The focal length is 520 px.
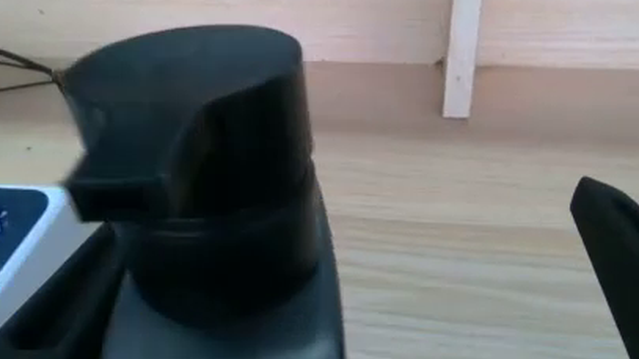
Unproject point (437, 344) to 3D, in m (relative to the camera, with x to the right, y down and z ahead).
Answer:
(0.045, 0.063, 0.191)

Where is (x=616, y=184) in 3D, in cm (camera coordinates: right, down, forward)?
(15.8, 0.3, 26.7)

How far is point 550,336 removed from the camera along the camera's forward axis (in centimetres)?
19.0

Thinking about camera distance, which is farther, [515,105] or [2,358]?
[515,105]

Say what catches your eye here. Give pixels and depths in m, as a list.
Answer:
- bottle (223,267): 0.064 m

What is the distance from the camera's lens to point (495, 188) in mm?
274

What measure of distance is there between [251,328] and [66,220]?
0.422ft

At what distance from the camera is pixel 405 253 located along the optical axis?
237 mm

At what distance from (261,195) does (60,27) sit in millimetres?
491

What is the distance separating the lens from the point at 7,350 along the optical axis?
0.244 ft

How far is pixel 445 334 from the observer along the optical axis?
194 millimetres

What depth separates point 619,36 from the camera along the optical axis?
1.181 feet

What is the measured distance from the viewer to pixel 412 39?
41.7cm

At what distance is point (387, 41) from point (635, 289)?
0.35 meters

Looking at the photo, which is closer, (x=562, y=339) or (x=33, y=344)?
(x=33, y=344)

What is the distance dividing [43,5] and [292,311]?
0.49 m

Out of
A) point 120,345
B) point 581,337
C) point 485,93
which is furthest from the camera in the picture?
point 485,93

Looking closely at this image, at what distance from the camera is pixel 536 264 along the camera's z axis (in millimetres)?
224
